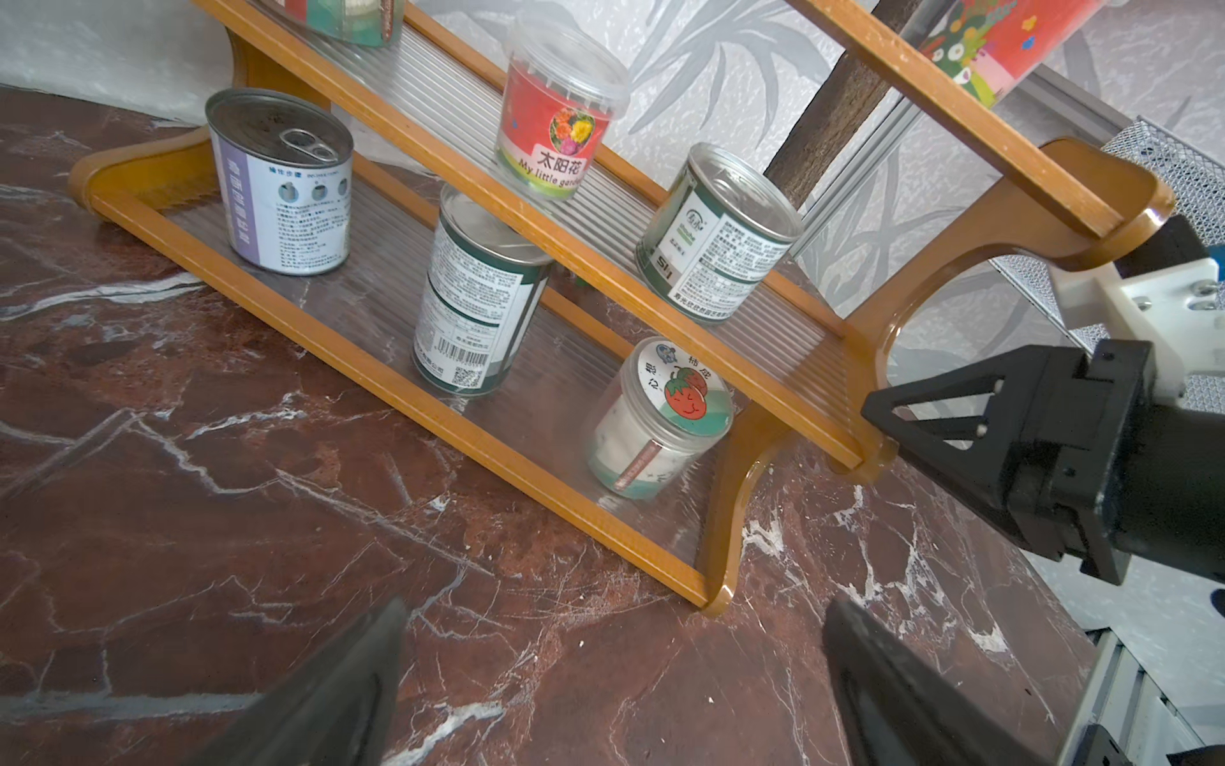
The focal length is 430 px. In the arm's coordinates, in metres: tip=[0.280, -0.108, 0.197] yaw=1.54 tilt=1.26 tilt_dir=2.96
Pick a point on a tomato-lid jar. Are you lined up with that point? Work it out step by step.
Tomato-lid jar: pixel (664, 424)
Where the gripper would land, going straight down: (451, 731)
Offset right in the picture ≈ 0.078 m
Offset up in the picture ≈ 0.137 m
Picture right, in the arm's axes = (cos(yaw), sin(yaw)) = (cos(1.54), sin(1.54)) = (0.031, 1.000)
Picture up, in the arm's axes = (-sin(yaw), cos(yaw)) = (-1.000, 0.031)
Move = offset right × picture right + offset up × picture up = 0.078 × (0.031, 1.000) + 0.137 × (-1.000, 0.031) = (-0.135, 0.082) m
Target = tip + move = (0.280, -0.108) + (-0.135, 0.082) = (0.145, -0.026) m
Distance to move = √((-0.135)² + 0.082²) = 0.158 m
Lined up (within 0.02 m)? 0.158 ≥ 0.02, so no
